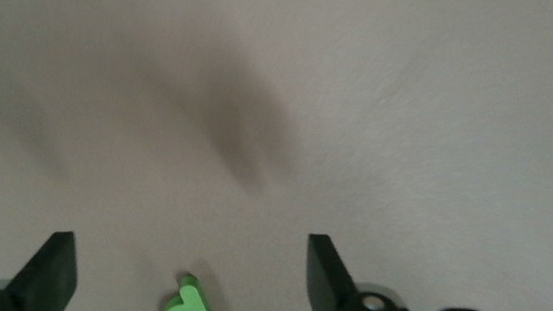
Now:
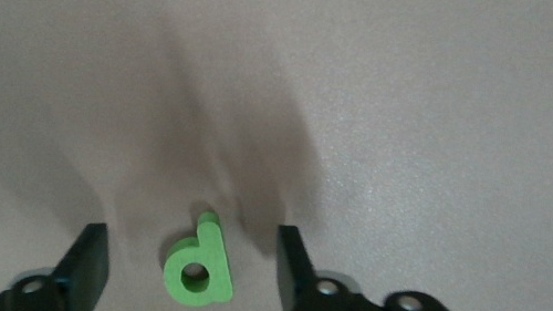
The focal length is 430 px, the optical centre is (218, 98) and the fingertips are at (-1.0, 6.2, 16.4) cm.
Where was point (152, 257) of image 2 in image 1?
out of view
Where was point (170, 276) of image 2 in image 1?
out of view
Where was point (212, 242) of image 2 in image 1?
[193, 300]
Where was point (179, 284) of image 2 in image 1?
out of view
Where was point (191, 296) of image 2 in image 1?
out of view
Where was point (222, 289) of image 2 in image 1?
out of view
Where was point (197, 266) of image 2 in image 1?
out of view
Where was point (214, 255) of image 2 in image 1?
[196, 308]
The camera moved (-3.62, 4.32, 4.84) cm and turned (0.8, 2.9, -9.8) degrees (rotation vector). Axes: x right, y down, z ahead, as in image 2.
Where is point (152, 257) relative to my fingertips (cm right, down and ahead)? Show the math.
Match in image 1: out of view, so can't triangulate
Estimated depth ≈ 16.0 cm
Right of the camera = (x - centre x) × depth / focal length = (152 - 218) × 16.0 / 430 = -2.5 cm
Down from the camera = (y - centre y) × depth / focal length = (257 - 98) × 16.0 / 430 = 5.9 cm
From the fingertips = (right, down, depth) - fingertips = (-2.5, 5.9, 16.0) - (-1.0, 6.2, 16.4) = (-1.5, -0.3, -0.4) cm
Between the fingers? yes
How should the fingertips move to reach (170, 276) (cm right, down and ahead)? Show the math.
Match in image 1: out of view, so can't triangulate
Estimated depth ≈ 15.2 cm
Right of the camera = (x - centre x) × depth / focal length = (170 - 218) × 15.2 / 430 = -1.7 cm
Down from the camera = (y - centre y) × depth / focal length = (276 - 98) × 15.2 / 430 = 6.3 cm
From the fingertips = (right, down, depth) - fingertips = (-1.7, 6.3, 15.2) - (-1.0, 6.2, 16.4) = (-0.7, 0.1, -1.2) cm
Between the fingers? yes
